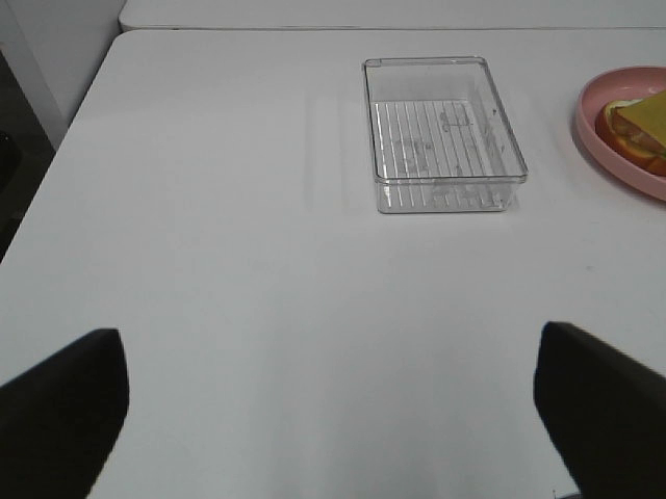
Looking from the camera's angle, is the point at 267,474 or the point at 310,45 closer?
the point at 267,474

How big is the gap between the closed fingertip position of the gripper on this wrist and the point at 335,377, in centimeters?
26.7

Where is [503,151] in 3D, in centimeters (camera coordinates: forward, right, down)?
(49.4, 16.5, -7.2)

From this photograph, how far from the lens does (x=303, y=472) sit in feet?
1.097

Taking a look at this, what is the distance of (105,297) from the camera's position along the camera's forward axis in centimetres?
42.1

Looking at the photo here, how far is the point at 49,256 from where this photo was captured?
0.449 m

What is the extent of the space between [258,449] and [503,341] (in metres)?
0.197

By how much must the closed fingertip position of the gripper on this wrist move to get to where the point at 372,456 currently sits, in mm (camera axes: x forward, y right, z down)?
(220, 27, 120)

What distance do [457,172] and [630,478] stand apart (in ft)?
1.468

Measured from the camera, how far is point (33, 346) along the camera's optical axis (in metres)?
0.393

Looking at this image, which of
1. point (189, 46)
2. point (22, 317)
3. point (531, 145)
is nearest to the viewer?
point (22, 317)

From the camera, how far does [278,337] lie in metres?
0.398

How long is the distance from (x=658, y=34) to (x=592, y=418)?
75.9 centimetres

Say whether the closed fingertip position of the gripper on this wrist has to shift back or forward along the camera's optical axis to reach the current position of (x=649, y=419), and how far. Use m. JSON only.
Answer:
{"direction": "back", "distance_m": 0.037}

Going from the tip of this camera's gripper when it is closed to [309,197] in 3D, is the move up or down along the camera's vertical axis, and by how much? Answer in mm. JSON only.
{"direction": "up", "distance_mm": 60}

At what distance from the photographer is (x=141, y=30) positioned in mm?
692

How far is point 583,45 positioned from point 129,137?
1.874 feet

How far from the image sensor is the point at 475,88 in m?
0.569

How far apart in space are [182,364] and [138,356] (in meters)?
0.035

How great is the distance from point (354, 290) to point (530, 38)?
18.18 inches

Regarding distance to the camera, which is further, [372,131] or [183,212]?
[372,131]

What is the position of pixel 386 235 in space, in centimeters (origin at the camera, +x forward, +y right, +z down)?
(46.4, 5.1, 0.8)

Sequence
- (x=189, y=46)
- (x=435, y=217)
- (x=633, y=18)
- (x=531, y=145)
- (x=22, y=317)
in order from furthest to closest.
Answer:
(x=633, y=18)
(x=189, y=46)
(x=531, y=145)
(x=435, y=217)
(x=22, y=317)

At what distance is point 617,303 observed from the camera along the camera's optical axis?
16.49 inches

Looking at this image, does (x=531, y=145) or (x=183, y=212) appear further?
(x=531, y=145)

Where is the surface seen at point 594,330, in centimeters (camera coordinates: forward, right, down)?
(40.3, 20.5, 8.1)

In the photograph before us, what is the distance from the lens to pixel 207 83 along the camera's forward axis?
61.5cm
